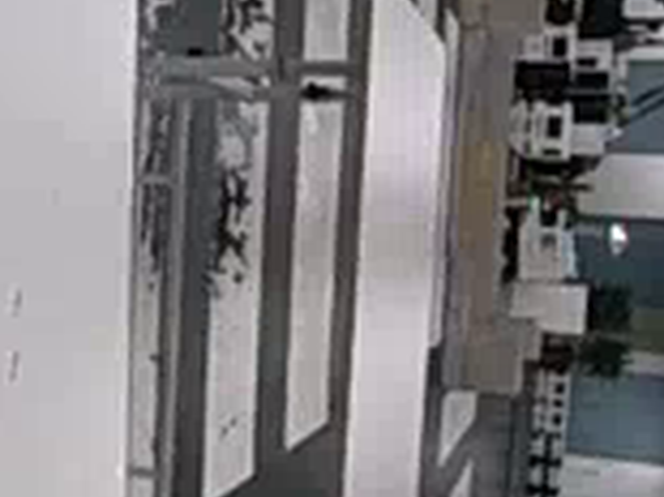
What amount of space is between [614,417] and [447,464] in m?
5.341

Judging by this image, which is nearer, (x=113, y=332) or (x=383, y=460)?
(x=113, y=332)

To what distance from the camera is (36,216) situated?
55.2 cm

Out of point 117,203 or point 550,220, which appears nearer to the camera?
point 117,203

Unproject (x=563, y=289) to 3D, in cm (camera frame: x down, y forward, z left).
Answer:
(45.8, 1037.3, -253.7)

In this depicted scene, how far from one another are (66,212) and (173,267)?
1.364m

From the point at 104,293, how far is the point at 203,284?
196.7 centimetres

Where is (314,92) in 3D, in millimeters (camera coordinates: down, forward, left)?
(-299, 1800, 35)

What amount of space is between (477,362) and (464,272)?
2.181ft

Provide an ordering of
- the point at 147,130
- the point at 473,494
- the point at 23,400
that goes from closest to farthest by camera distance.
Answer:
the point at 23,400 < the point at 147,130 < the point at 473,494

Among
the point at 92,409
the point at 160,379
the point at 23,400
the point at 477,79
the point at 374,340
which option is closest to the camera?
the point at 23,400

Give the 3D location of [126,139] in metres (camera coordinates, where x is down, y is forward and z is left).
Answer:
(-0.076, 0.648, 0.144)

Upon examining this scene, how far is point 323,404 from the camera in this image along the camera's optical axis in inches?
153.48

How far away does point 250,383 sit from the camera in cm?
301.1

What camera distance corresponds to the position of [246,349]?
2.962 m

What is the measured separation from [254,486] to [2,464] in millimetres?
2694

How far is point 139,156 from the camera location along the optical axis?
7.091 ft

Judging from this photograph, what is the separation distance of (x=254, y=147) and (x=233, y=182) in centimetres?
21.1

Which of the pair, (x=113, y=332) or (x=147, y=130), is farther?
(x=147, y=130)

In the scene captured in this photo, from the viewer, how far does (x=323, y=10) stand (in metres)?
3.526

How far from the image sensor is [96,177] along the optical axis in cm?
61.4

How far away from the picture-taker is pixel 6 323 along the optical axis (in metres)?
0.529

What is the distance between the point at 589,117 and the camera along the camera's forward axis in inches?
378.89
